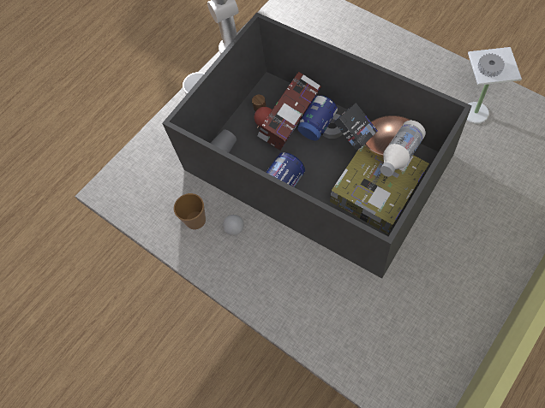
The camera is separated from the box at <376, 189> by 1.36 metres.
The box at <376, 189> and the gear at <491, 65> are 0.40 metres apart.
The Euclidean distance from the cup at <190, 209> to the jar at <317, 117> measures 0.41 metres.
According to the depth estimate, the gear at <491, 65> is 1.32 metres from the camera.
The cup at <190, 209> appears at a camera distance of 1.45 metres.
